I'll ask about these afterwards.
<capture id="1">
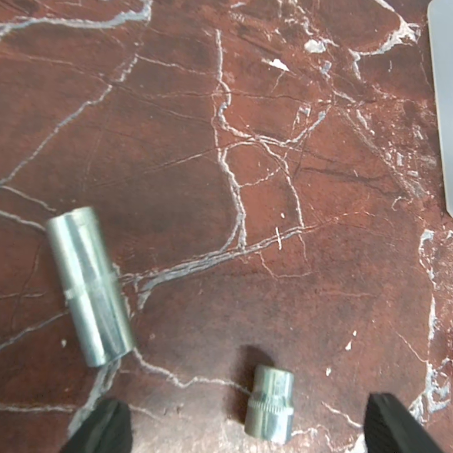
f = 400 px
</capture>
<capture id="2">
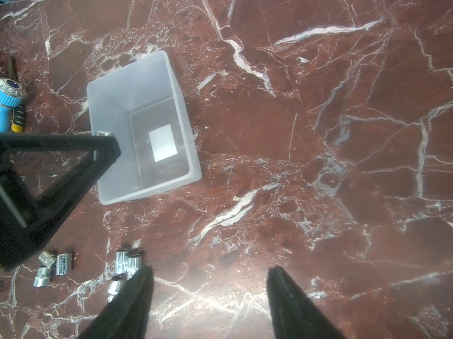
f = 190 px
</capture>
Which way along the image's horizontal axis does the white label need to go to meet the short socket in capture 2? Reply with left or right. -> left
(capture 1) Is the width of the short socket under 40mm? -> Yep.
